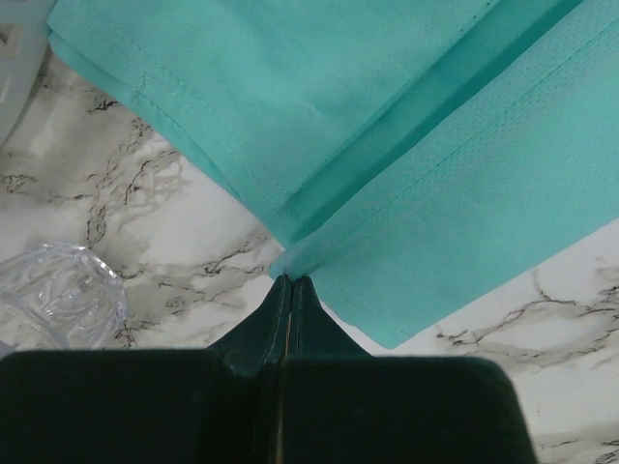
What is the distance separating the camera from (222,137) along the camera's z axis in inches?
6.60

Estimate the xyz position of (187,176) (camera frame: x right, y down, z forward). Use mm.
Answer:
(-60, -29, 182)

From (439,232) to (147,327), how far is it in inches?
7.23

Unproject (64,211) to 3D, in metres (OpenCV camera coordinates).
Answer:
(-0.135, -0.014, 0.205)

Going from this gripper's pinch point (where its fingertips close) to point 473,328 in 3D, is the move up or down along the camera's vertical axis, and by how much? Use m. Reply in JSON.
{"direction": "down", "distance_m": 0.028}

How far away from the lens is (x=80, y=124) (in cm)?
17.9

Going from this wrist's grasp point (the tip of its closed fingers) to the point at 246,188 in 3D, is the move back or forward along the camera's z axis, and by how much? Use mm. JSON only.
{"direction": "forward", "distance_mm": 26}

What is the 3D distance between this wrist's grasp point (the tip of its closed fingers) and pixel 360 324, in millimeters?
51

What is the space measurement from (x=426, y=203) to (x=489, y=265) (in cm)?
4.3

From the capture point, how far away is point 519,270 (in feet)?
0.543

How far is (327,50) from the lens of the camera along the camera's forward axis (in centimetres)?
14.3

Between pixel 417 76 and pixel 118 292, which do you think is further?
pixel 118 292

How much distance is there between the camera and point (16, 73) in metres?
0.146

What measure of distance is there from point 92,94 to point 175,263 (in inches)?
3.60

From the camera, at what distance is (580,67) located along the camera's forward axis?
11.8 cm

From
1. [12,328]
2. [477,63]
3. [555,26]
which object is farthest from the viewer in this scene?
[12,328]

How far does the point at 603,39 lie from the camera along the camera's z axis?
11.3cm

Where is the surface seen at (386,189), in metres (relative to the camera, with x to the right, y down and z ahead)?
(0.029, -0.018, 0.147)

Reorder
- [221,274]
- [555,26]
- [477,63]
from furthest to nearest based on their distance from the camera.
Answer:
[221,274] → [477,63] → [555,26]

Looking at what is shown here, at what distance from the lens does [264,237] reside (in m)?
0.190

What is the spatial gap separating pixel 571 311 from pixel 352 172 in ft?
0.408

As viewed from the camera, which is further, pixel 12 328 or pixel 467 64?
pixel 12 328

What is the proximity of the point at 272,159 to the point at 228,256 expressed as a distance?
0.197ft

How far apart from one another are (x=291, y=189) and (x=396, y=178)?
0.165ft

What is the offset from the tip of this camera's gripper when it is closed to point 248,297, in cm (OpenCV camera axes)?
(-2.9, 1.5, 6.0)

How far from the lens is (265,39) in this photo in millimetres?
145

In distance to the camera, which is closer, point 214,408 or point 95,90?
point 214,408
